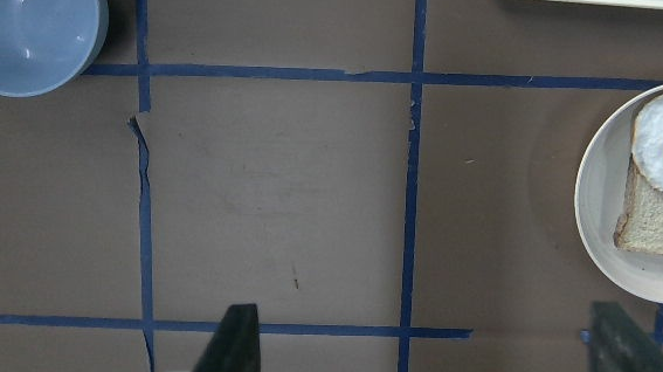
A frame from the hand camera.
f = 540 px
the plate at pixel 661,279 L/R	right
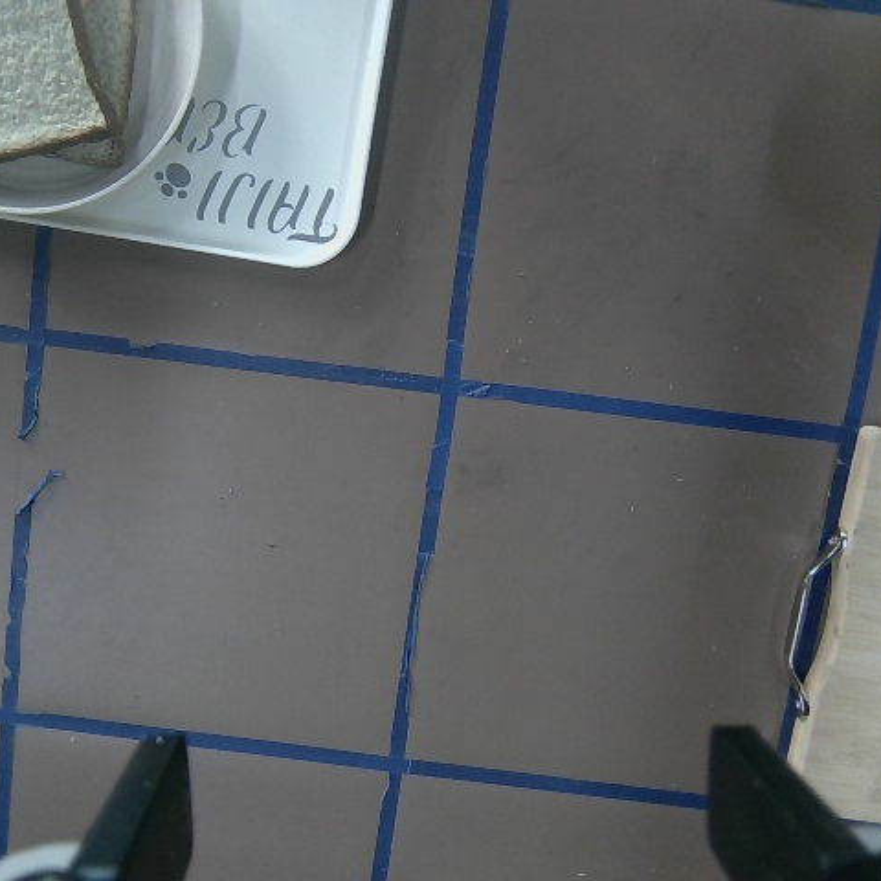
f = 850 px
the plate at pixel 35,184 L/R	left
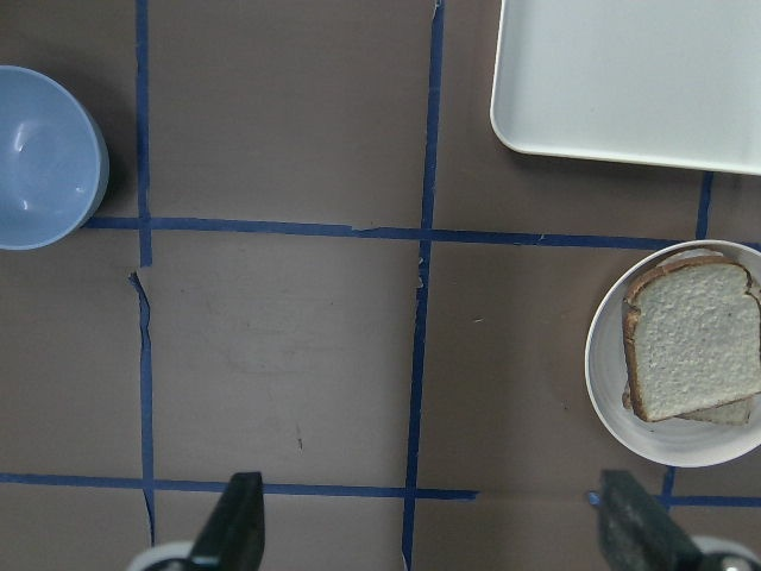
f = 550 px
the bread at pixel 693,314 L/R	right
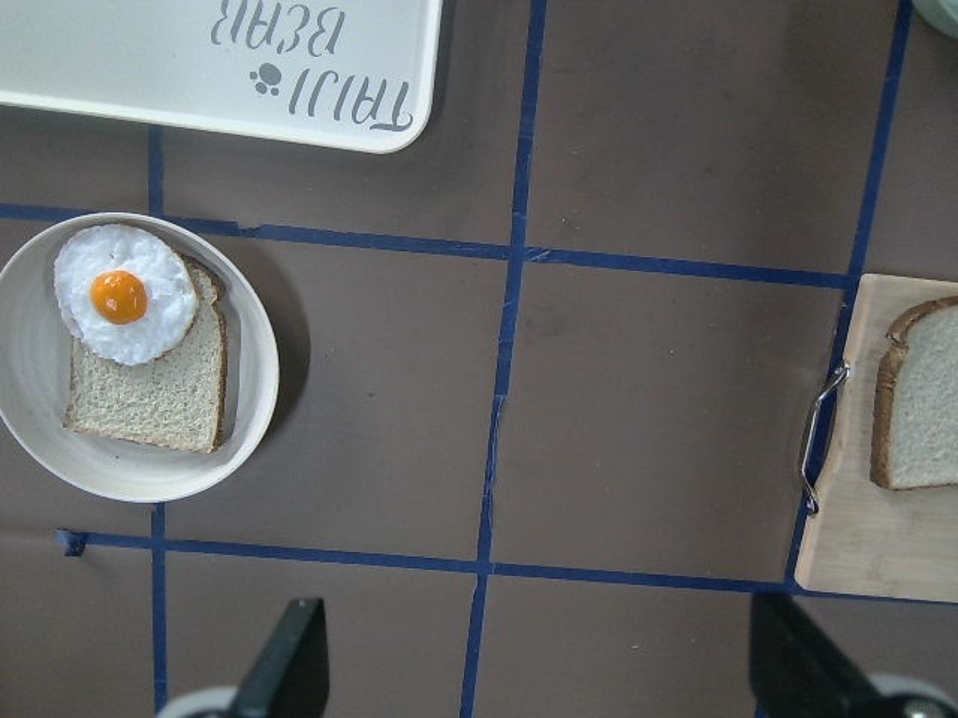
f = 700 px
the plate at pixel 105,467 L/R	left
